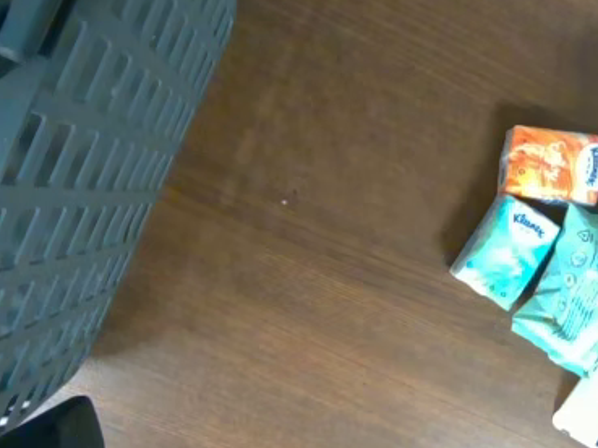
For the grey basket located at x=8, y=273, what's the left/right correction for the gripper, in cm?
My estimate is 14.6 centimetres left.
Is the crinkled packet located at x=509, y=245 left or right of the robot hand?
Should be right.
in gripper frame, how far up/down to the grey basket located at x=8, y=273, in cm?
In the end effector's frame, the vertical correction needed to align with the grey basket located at x=8, y=273 is 3.6 centimetres down.
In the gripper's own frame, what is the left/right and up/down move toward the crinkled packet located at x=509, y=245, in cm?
The gripper should go 10.7 centimetres right and 10.6 centimetres down.
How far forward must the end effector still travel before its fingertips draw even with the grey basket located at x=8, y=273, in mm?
115 millimetres more.
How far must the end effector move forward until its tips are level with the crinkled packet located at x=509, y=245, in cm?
Around 27.7 centimetres forward.
